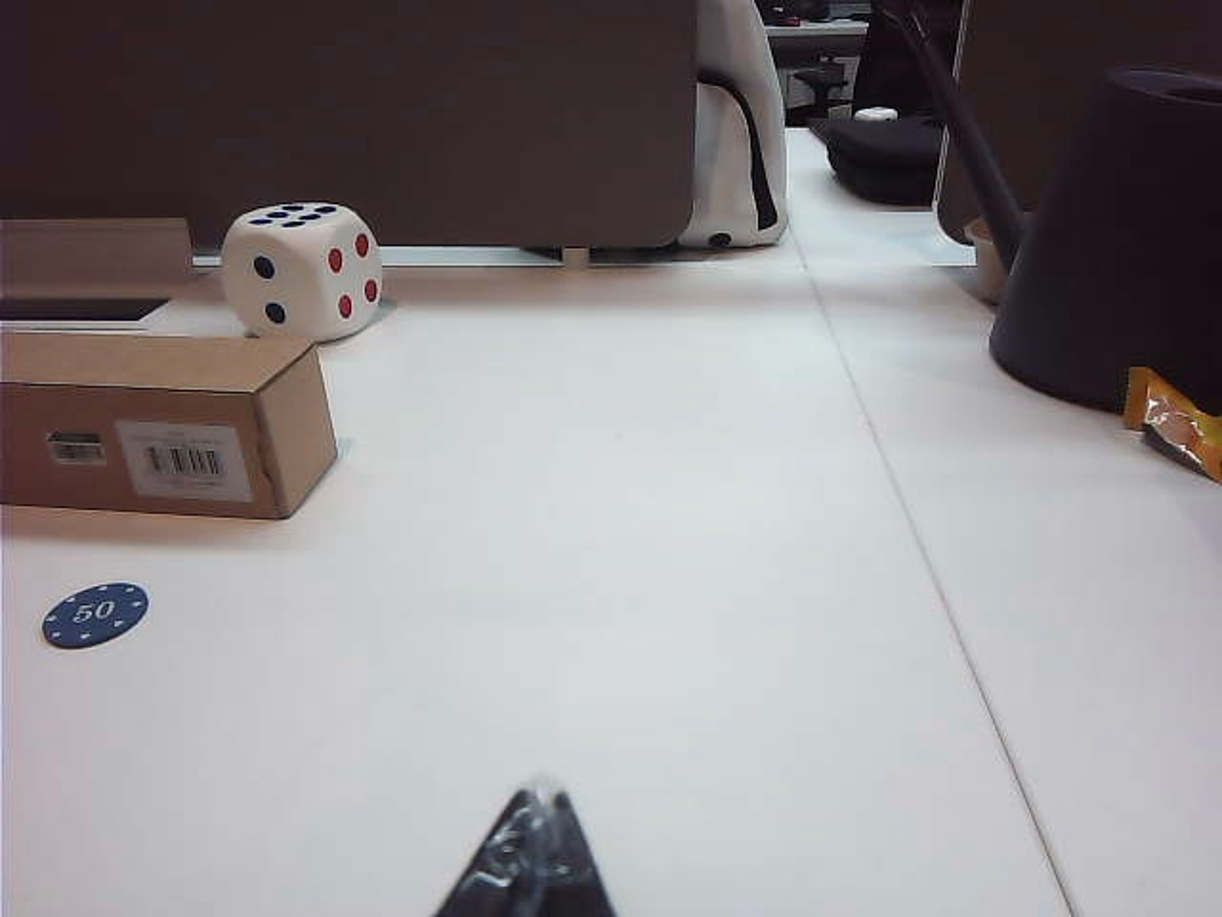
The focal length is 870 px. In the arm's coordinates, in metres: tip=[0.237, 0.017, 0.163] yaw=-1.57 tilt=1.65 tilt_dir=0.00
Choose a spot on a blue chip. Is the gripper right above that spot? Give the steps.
Blue chip: pixel (96, 612)
Spot straight below the gripper: below the picture
Offset right in the picture ≈ -0.216 m
Offset up in the picture ≈ 0.217 m
Picture right, in the arm's axes = (cos(yaw), sin(yaw)) = (cos(-1.57), sin(-1.57)) = (0.001, -1.000)
Picture up, in the arm's axes = (-sin(yaw), cos(yaw)) = (1.000, 0.001)
Move = offset right × picture right + offset up × picture up = -0.216 × (0.001, -1.000) + 0.217 × (1.000, 0.001) = (0.217, 0.216) m
Target = tip + move = (0.237, 0.017) + (0.217, 0.216) = (0.454, 0.233) m
Length of the move = √(0.217² + 0.216²) = 0.306 m
Lined up (within 0.02 m)? 0.306 ≥ 0.02, so no
